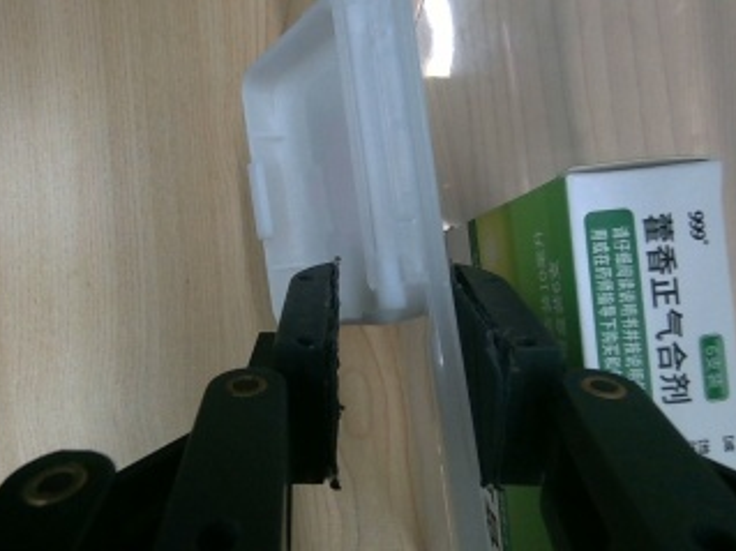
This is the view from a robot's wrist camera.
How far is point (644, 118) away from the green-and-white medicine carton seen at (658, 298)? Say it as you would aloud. one hundred twenty-nine millimetres
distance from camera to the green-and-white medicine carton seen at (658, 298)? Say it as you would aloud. ninety-one millimetres
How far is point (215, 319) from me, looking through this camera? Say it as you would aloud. one hundred seventy-seven millimetres
